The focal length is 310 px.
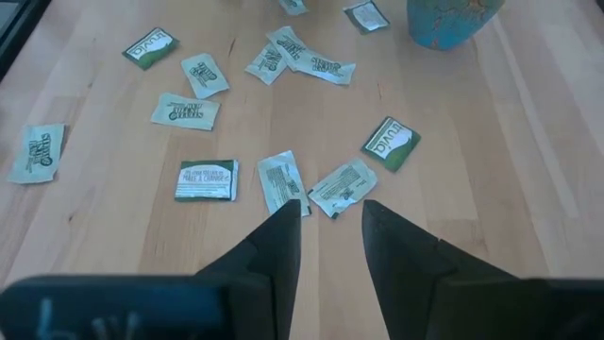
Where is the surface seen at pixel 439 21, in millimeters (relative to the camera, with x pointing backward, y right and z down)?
(-315, 142, -153)

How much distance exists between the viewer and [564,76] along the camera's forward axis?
351mm

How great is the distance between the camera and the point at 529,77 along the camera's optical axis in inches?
13.69

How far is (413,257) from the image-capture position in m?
0.07

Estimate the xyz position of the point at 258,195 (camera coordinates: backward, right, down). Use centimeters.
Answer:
(-26.8, -3.8, 2.3)

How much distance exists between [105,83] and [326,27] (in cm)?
25.5

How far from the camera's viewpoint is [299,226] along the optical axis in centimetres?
8.9

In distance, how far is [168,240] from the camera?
247 millimetres

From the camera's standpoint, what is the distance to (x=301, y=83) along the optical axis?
1.078ft

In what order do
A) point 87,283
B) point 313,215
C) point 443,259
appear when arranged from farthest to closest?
1. point 313,215
2. point 443,259
3. point 87,283

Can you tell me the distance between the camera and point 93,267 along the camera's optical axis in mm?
235

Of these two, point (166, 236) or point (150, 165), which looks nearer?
point (166, 236)

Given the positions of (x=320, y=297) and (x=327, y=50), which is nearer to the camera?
(x=320, y=297)

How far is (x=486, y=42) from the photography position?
1.218ft

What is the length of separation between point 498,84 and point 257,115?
0.27m

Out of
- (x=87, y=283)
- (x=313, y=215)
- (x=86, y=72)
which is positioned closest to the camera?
(x=87, y=283)

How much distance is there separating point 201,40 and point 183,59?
35 millimetres

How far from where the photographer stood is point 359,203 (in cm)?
26.8

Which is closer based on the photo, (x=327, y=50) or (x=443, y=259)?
(x=443, y=259)

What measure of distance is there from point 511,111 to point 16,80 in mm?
523

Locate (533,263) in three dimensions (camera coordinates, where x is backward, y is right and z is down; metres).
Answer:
(-0.251, 0.192, 0.078)

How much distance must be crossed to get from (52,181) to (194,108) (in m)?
0.14

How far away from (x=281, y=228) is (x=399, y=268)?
0.03 metres
